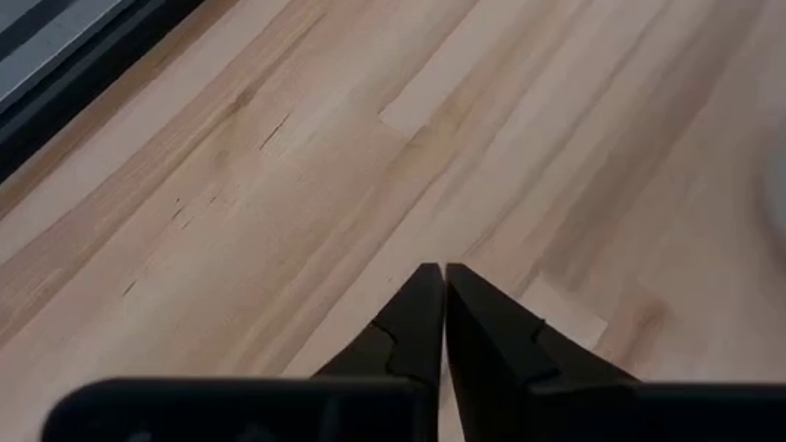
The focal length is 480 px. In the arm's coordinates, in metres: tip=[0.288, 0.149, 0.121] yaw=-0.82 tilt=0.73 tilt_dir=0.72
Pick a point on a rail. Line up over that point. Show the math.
Rail: at (62, 78)
Spot straight below the gripper: (421, 346)
Offset right in the image ≈ -0.185 m
Offset up in the image ≈ 0.132 m
Image right, in the arm's axes = (cos(yaw), sin(yaw)) = (cos(-0.82), sin(-0.82)) = (0.682, -0.731)
Image up, in the arm's axes = (-sin(yaw), cos(yaw)) = (0.731, 0.682)
Move = offset right * image right + offset up * image up = -0.185 * (0.682, -0.731) + 0.132 * (0.731, 0.682) = (-0.030, 0.225) m
Target = tip + move = (0.288, 0.149) + (-0.030, 0.225) = (0.258, 0.374) m
Distance to move = sqrt((-0.030)^2 + 0.225^2) = 0.227 m
Lined up before moving (within 0.02 m)? 0.227 >= 0.02, so no
